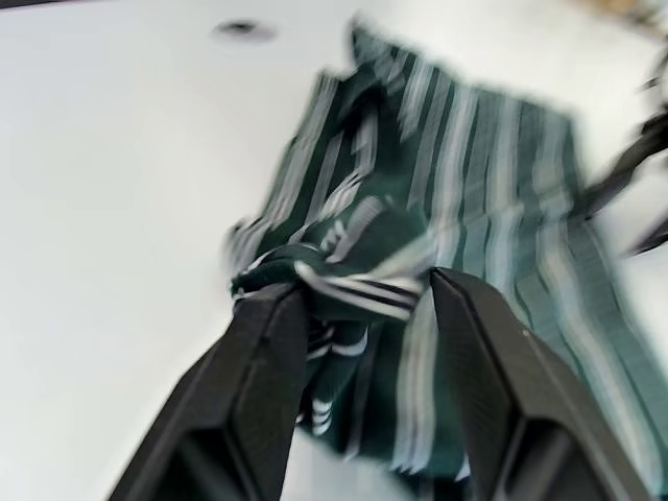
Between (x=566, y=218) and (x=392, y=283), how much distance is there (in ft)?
0.755

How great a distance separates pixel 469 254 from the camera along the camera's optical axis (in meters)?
0.207

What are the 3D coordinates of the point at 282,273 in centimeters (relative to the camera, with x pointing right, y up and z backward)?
(-1.8, -0.2, -9.2)

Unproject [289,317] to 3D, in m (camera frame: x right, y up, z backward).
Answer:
(-0.013, -0.012, -0.077)

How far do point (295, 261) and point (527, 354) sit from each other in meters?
0.061

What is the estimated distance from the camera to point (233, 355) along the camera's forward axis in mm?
62

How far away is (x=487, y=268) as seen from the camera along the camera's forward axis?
0.202 m

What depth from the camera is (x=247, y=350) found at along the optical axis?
63mm

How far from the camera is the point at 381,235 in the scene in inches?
3.99

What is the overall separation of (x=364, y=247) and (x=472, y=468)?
0.203 feet

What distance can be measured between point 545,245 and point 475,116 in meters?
0.144

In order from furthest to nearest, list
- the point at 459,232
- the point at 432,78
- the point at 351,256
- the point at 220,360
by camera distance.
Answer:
the point at 432,78
the point at 459,232
the point at 351,256
the point at 220,360

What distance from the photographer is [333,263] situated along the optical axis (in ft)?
0.316

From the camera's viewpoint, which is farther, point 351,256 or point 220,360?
point 351,256

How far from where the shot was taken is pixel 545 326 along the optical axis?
19.5cm

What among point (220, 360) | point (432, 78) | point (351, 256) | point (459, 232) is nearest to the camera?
point (220, 360)

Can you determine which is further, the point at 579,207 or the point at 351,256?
the point at 579,207

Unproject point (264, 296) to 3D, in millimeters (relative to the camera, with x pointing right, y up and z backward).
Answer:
(-19, -7, -76)

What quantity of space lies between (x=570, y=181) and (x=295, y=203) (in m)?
0.238

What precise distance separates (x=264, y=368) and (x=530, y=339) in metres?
0.054

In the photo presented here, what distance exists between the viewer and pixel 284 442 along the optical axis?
0.073 meters

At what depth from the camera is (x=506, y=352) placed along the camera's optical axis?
0.197 feet

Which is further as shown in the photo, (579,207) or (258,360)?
(579,207)
